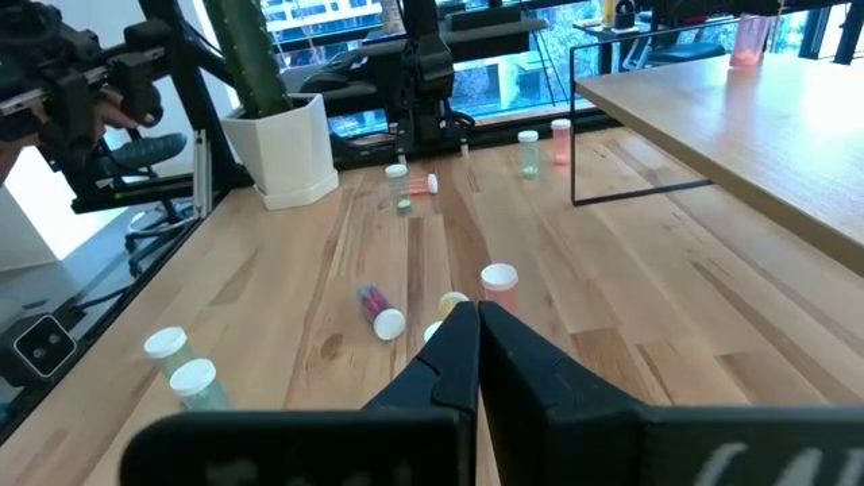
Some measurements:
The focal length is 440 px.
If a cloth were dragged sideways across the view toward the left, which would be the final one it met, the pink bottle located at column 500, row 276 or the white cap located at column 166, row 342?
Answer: The white cap.
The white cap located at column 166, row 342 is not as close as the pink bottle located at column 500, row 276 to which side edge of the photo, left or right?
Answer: Right.
